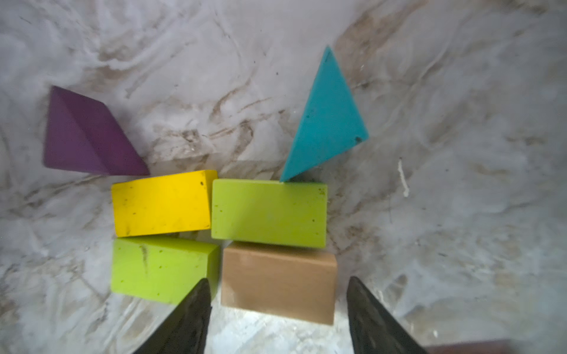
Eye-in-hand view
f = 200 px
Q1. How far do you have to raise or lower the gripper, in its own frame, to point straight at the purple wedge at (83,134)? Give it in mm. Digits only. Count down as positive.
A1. -60

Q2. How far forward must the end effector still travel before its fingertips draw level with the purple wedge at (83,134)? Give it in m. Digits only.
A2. 0.036

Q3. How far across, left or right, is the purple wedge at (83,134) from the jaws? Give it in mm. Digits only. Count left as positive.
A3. 102

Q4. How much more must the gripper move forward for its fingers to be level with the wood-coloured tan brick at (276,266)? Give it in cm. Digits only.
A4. 0.5

